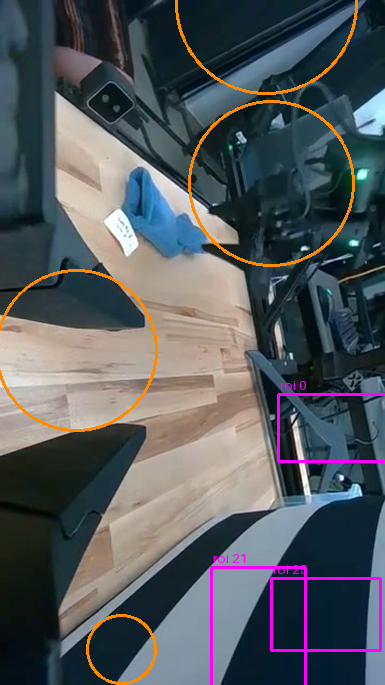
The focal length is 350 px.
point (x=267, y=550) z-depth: 28.1 centimeters
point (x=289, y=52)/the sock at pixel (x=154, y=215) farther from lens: point (x=289, y=52)
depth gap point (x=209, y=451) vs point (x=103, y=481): 40.9 centimeters
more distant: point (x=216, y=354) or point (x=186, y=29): point (x=186, y=29)
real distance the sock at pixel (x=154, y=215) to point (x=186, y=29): 271.3 centimeters
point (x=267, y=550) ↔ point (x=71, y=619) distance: 16.1 centimeters
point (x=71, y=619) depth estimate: 26.1 centimeters
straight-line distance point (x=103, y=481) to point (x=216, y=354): 49.4 centimeters
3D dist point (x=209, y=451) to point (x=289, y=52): 287.2 centimeters
